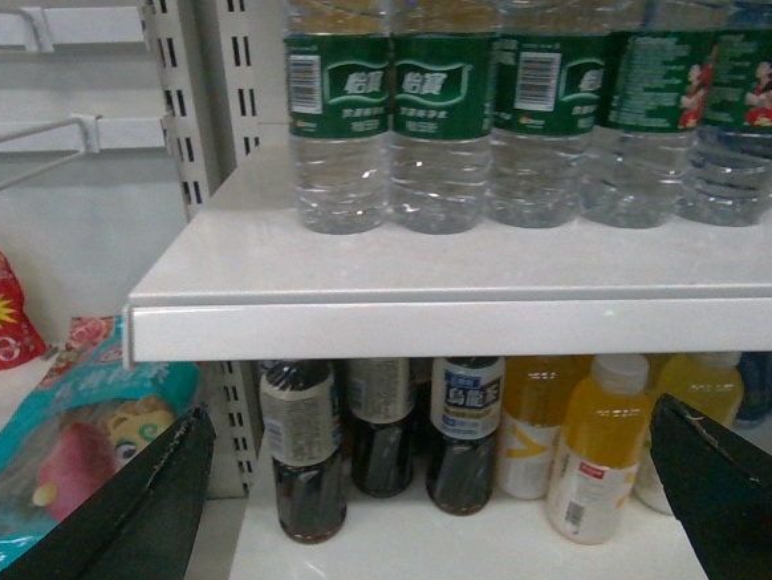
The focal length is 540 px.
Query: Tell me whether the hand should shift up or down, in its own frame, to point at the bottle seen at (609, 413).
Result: Down.
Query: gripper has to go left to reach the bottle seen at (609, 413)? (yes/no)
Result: no
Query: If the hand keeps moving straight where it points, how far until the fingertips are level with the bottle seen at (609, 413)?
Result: Approx. 0.245 m.
